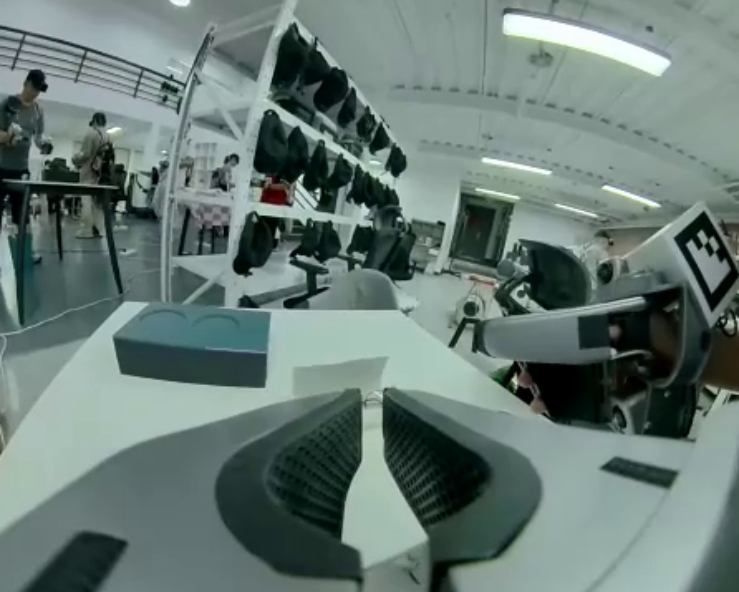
Measured from the camera, point (481, 309) sits behind the case at pixel (194, 349) by 102.4 inches.
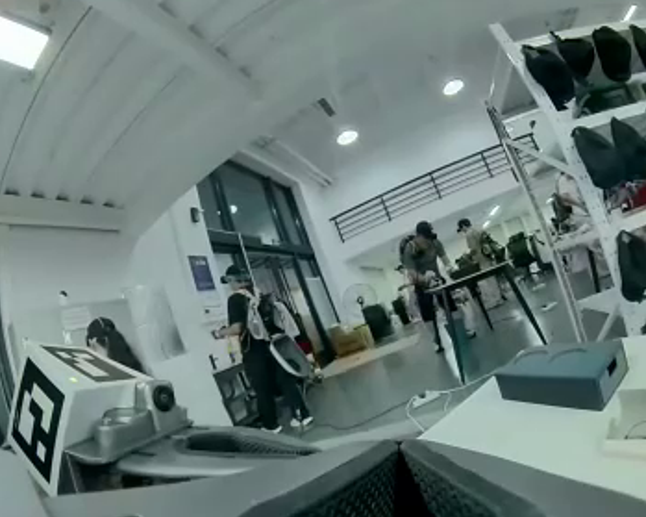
Measured from the camera, point (273, 202) sits behind point (248, 388) by 125.4 inches.
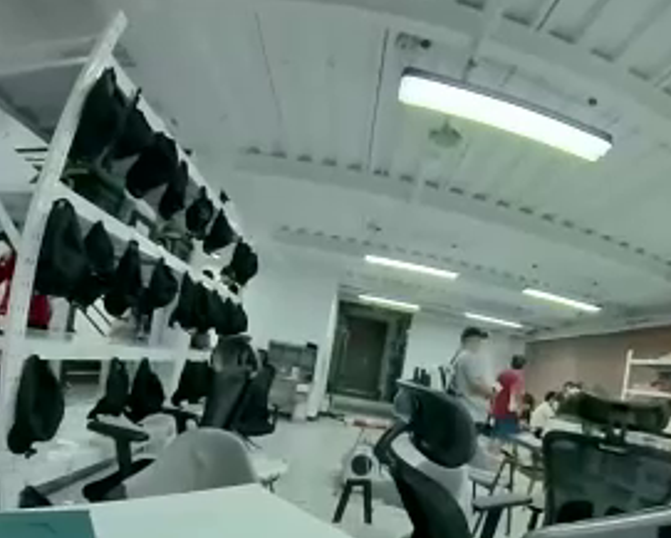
Measured from the camera, point (288, 375) sits behind point (657, 192) by 83.1 inches.
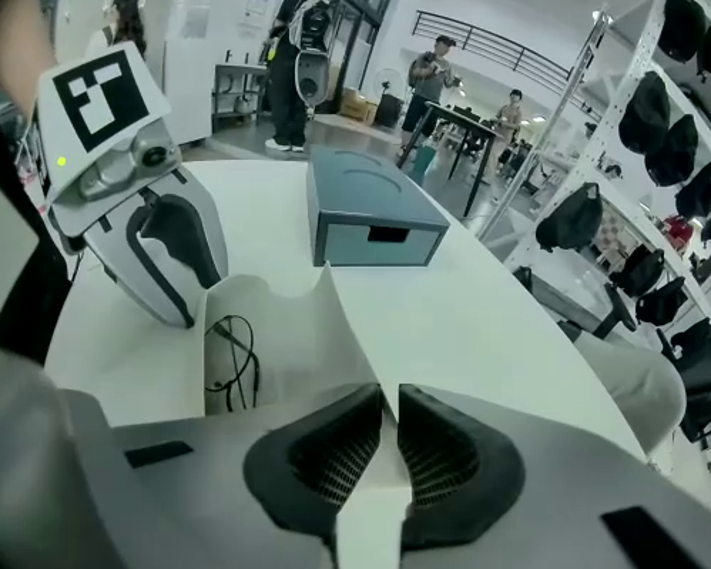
Measured from the camera, point (513, 308) sits behind point (294, 337) by 3.0 inches.
